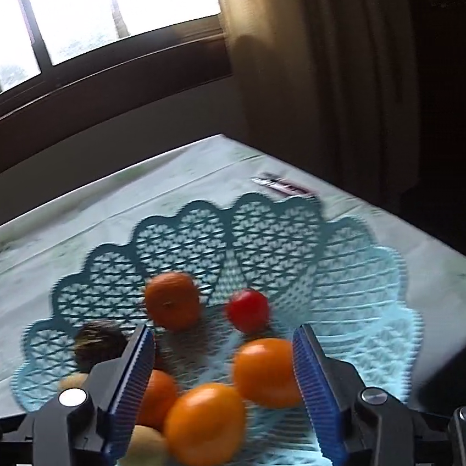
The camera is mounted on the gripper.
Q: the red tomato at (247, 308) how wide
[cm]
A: 2.7
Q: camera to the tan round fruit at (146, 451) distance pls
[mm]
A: 124
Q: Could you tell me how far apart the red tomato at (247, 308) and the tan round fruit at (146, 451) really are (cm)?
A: 10.3
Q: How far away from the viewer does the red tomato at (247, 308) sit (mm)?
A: 200
